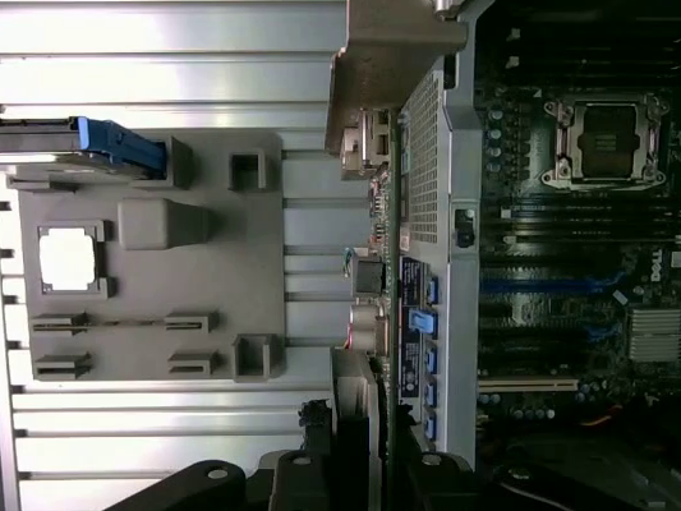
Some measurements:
depth reading for the spot at pixel (206, 243): 42 cm.
Euclidean the spot at pixel (653, 454)–the spot at pixel (446, 133): 29 cm.
spatial distance the spot at pixel (206, 243) to the spot at pixel (557, 23): 33 cm.
closer one (the spot at pixel (239, 445), the spot at pixel (446, 133)): The spot at pixel (446, 133).
the spot at pixel (557, 23) range from camera: 40 cm.
the spot at pixel (275, 299) camera depth: 42 cm.
the spot at pixel (653, 454) depth (from camera): 36 cm.
